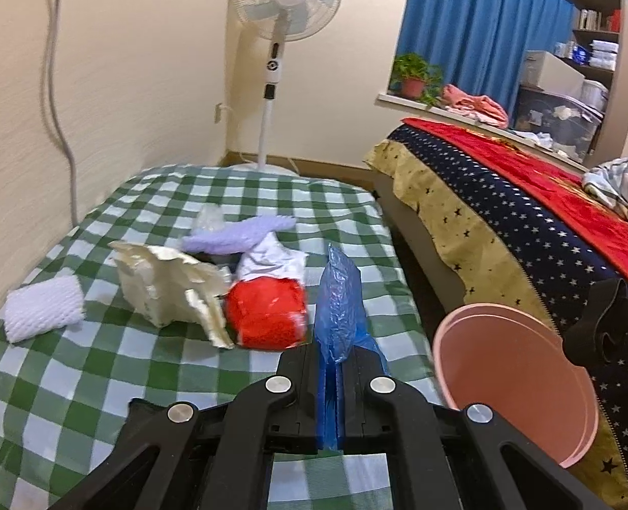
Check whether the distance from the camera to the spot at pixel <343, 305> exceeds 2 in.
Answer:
yes
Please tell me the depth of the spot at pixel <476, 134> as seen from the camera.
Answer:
Around 1.018 m.
